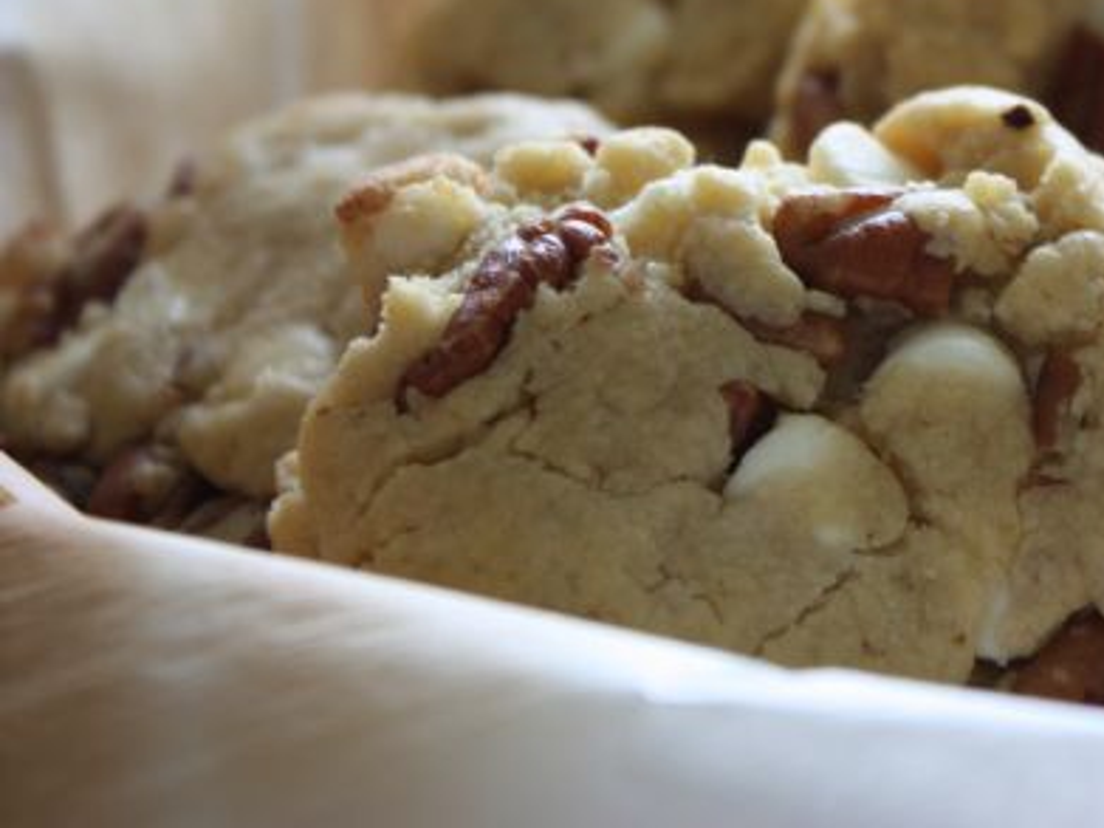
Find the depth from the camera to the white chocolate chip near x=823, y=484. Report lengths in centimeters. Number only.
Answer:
23.6
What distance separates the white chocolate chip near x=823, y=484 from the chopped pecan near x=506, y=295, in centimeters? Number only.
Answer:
2.6
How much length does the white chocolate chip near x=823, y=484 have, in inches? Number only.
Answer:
0.5
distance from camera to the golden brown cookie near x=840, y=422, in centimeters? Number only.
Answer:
24.1
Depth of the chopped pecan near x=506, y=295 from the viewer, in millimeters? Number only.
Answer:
239
